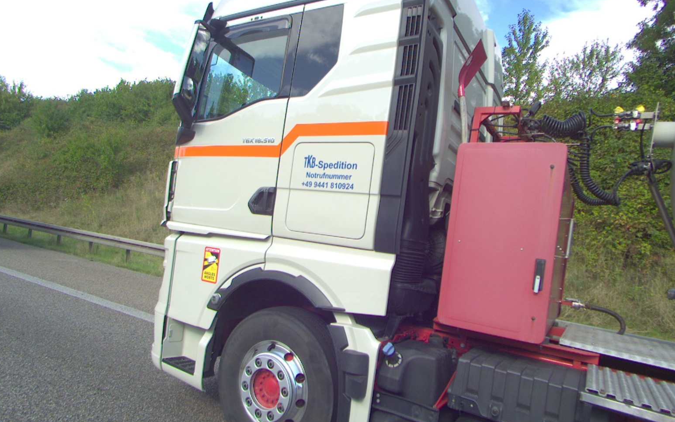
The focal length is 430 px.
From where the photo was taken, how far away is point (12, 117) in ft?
161

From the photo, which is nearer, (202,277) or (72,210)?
(202,277)

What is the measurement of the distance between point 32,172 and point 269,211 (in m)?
29.1

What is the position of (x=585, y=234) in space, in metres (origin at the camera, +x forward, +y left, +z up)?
(2.36, -1.35, -0.12)

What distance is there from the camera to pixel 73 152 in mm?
26666

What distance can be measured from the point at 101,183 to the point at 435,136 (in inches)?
1026

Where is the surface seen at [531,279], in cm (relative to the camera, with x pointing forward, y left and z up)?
(235, -106, -36)

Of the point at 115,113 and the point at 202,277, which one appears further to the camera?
the point at 115,113

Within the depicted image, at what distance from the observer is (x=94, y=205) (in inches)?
900

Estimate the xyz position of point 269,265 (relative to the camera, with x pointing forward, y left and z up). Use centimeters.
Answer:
(288, 45, -35)

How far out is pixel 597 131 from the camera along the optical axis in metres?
2.72

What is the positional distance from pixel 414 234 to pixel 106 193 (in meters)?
25.9

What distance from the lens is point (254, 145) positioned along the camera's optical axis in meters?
3.09

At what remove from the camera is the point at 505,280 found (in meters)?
2.40

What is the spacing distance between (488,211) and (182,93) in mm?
2200

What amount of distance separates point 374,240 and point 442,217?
0.60m

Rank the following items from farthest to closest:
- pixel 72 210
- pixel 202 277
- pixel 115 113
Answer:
1. pixel 115 113
2. pixel 72 210
3. pixel 202 277

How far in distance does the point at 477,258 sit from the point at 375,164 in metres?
0.79

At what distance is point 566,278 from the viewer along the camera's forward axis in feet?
7.42

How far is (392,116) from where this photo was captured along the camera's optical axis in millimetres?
2572

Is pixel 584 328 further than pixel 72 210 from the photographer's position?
No

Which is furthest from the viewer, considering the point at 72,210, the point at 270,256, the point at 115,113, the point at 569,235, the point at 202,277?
the point at 115,113

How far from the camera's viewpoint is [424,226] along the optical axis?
8.44 ft
